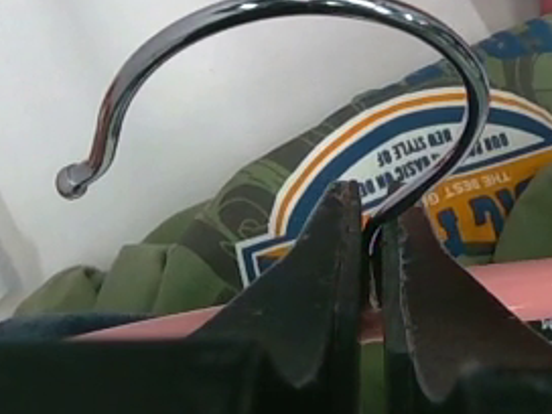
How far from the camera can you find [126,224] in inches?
14.18

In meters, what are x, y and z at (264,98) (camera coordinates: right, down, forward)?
(-0.005, -0.053, 0.384)

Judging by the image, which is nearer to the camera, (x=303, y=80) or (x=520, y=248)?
(x=520, y=248)

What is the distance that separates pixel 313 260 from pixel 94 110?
0.944ft

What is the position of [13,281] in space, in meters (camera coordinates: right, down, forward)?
(-0.106, 0.029, 0.341)

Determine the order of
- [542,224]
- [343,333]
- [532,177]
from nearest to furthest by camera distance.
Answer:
[343,333], [542,224], [532,177]

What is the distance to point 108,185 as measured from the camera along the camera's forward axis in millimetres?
365

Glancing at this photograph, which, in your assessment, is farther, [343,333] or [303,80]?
[303,80]

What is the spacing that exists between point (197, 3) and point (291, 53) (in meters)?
0.054

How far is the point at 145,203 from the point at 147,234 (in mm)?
14

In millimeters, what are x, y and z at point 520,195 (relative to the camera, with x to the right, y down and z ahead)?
(98, -4, 312)

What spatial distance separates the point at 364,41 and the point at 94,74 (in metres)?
0.133

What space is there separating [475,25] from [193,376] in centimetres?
40.1

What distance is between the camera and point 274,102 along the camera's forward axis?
384 millimetres

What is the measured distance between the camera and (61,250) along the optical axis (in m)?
0.354

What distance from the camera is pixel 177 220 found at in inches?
13.66

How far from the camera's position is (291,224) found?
32.3cm

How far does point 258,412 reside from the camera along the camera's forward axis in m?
0.041

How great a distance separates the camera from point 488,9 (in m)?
0.411

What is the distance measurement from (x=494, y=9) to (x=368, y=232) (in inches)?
12.96

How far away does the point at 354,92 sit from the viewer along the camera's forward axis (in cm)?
38.9

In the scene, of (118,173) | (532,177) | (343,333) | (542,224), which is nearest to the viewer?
(343,333)

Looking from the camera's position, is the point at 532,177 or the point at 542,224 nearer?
the point at 542,224
